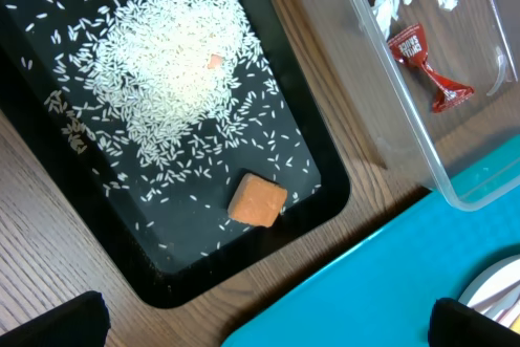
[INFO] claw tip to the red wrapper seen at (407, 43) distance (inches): 10.5
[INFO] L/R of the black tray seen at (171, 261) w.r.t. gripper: left
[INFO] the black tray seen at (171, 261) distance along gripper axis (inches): 6.5
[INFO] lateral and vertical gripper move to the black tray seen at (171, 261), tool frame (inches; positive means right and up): (-3.3, -4.4)
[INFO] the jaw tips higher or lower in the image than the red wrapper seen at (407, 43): lower
